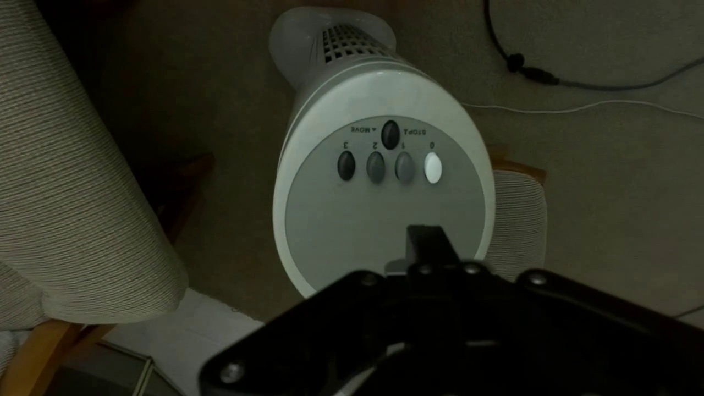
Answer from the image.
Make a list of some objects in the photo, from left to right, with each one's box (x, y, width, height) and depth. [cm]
- beige upholstered armchair: [0, 0, 187, 396], 54.2 cm
- white tower fan: [270, 7, 225, 290], 24.7 cm
- black power cable: [483, 0, 221, 91], 93.3 cm
- beige upholstered armchair: [485, 145, 62, 136], 68.7 cm

